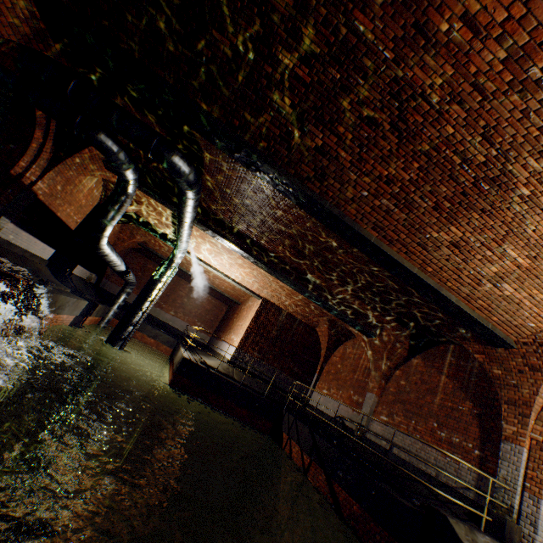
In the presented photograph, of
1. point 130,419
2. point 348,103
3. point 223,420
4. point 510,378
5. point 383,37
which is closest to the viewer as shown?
point 383,37

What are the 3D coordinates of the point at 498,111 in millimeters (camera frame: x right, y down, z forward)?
(2683, -1890, 3209)

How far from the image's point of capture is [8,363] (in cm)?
859

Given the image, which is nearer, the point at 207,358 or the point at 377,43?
the point at 377,43

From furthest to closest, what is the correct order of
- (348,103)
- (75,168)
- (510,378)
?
(75,168) > (510,378) > (348,103)

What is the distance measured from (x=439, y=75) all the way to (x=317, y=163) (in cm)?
214

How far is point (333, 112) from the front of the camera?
4164mm

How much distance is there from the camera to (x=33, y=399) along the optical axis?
11719 mm

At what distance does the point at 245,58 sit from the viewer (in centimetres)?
404

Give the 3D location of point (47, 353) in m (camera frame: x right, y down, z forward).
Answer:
(-9.30, 3.41, 11.30)

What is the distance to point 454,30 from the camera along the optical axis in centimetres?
278

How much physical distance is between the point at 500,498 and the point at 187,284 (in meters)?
21.7

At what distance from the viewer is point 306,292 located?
10.6 m

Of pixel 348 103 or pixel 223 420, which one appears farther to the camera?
pixel 223 420

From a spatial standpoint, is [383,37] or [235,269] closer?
[383,37]

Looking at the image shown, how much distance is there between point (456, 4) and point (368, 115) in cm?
144

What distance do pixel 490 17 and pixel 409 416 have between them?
34.2 ft

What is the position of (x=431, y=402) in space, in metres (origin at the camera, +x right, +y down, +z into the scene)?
(5.30, 4.34, 8.99)

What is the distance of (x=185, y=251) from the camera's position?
13758mm

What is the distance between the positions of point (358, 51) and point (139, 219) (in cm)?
1280

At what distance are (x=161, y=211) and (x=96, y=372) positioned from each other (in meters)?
7.57

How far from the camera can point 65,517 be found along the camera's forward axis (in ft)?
25.3

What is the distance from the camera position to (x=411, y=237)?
18.0 feet
